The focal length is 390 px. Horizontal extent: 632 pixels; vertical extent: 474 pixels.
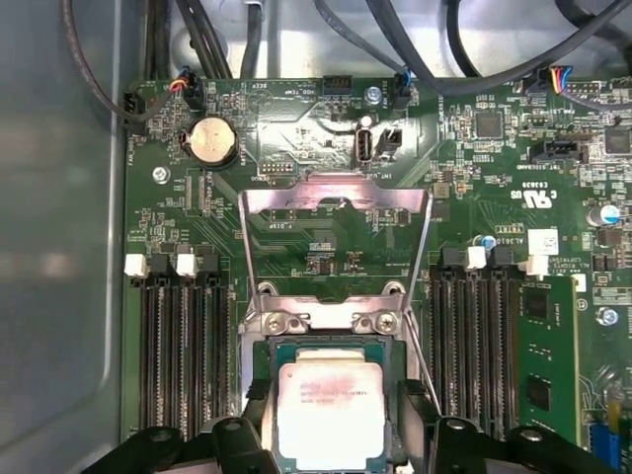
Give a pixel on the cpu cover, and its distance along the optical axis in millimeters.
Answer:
(337, 186), 172 millimeters

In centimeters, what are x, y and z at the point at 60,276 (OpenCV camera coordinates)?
(-8.7, 1.2, 13.3)

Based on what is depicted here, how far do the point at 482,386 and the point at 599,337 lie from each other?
0.057 metres

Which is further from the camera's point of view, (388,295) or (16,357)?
(388,295)

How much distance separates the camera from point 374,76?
0.189m

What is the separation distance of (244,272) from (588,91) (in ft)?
0.572

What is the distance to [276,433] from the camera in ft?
0.502

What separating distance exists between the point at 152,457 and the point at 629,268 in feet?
0.647

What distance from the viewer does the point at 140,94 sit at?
175 millimetres

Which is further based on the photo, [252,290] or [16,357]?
[252,290]

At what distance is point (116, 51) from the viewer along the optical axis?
0.555 feet

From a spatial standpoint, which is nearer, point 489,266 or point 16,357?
point 16,357

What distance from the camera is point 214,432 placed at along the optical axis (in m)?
0.104

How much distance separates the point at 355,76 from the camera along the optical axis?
0.621ft

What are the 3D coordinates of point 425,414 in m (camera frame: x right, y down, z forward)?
(0.034, 0.053, 0.119)

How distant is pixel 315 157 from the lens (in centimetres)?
17.4

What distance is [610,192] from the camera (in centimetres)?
17.2

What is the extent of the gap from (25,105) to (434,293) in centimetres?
16.1
